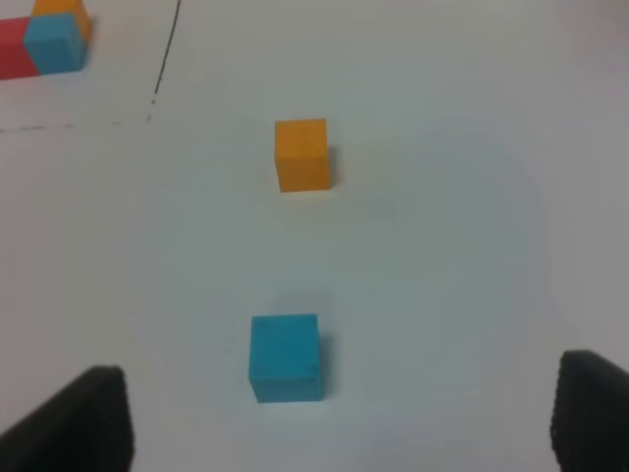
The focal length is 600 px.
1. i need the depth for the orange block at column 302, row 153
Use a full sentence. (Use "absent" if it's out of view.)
The camera depth at the orange block at column 302, row 153 is 0.408 meters.
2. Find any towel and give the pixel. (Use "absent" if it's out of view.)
absent
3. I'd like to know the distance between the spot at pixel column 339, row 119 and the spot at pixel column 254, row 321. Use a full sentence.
The estimated distance from the spot at pixel column 254, row 321 to the spot at pixel column 339, row 119 is 0.210 meters.
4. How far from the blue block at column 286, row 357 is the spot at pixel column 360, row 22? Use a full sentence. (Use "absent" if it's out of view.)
A straight line from the spot at pixel column 360, row 22 to the blue block at column 286, row 357 would be 0.361 meters long.
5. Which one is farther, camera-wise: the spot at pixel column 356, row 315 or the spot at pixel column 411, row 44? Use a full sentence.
Measured from the camera, the farther of the spot at pixel column 356, row 315 and the spot at pixel column 411, row 44 is the spot at pixel column 411, row 44.
